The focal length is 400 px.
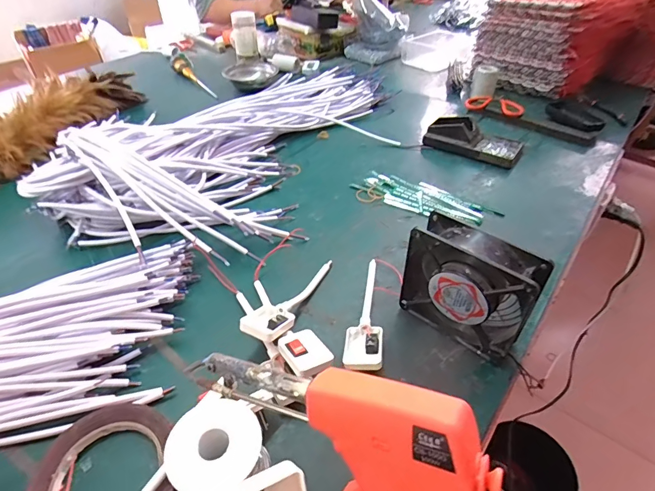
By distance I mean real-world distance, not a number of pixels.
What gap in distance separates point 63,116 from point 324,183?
0.523 metres

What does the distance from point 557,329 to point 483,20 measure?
1.122m

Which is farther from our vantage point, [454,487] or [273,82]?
[273,82]

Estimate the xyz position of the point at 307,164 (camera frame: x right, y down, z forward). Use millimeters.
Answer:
(-36, -141, 704)

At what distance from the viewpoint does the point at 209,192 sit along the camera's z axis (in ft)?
2.005

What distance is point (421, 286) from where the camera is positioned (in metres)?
0.433

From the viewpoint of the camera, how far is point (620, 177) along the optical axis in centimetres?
209.2

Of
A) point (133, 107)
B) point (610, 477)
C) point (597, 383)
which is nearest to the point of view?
point (133, 107)

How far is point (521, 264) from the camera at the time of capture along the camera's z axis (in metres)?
0.361

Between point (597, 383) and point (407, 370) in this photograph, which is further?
point (597, 383)

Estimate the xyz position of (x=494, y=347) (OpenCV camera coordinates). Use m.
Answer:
(0.164, 0.100, 0.396)

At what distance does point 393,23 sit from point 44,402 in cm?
107.1

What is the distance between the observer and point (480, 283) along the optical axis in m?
0.368

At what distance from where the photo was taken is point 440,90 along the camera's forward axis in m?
1.043

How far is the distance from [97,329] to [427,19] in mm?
1558

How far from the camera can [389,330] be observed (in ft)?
1.420

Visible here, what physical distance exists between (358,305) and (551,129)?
0.575 meters

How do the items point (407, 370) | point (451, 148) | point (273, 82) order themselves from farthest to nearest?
point (273, 82)
point (451, 148)
point (407, 370)

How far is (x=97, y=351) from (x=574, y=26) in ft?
3.297

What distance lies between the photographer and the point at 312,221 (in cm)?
58.1

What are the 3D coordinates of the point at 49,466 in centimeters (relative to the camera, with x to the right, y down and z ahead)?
(-22.5, 17.9, 32.5)

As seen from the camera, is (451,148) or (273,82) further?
(273,82)

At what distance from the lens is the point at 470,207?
23.47 inches
